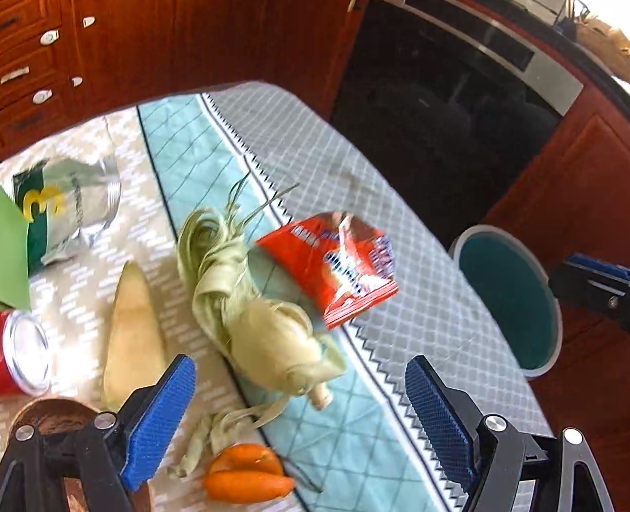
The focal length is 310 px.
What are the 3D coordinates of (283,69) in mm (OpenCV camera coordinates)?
(-120, -782, 1114)

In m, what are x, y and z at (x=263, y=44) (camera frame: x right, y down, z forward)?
(-0.206, -0.925, 1.092)

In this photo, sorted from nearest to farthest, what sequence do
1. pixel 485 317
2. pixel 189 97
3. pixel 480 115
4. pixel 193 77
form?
1. pixel 485 317
2. pixel 189 97
3. pixel 480 115
4. pixel 193 77

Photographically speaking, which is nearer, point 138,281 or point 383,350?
point 138,281

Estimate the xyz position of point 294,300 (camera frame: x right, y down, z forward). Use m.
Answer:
(-0.014, 0.032, 0.219)

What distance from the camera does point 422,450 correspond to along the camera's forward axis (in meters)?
0.174

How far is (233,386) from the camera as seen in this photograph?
176mm

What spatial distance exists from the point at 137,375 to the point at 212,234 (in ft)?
0.323

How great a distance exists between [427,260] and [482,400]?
0.443ft

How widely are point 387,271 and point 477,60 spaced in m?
0.618

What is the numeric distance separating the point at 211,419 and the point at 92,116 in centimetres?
128.7

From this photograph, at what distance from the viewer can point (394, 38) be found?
25.92 inches

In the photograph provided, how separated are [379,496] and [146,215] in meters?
0.276

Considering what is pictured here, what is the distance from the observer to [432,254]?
27.5 centimetres

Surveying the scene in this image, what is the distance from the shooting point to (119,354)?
0.512 ft

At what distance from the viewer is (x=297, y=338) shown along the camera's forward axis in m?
0.148

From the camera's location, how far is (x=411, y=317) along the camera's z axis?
23.4 centimetres

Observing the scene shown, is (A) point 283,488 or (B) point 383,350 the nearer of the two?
(A) point 283,488

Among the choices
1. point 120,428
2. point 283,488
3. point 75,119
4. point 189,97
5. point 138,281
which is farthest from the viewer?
point 75,119

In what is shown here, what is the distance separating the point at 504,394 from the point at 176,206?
329mm

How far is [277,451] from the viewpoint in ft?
0.518

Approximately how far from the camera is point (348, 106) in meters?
0.925
